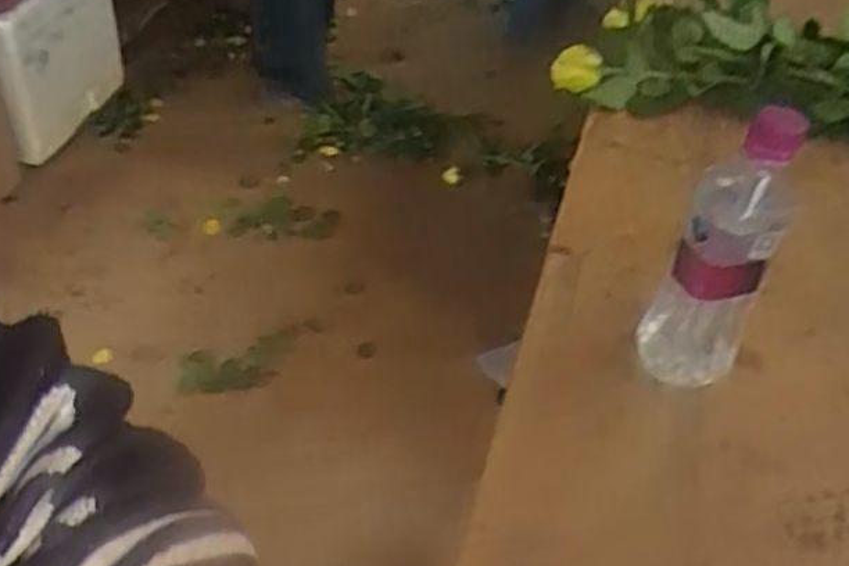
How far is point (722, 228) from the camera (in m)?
0.560
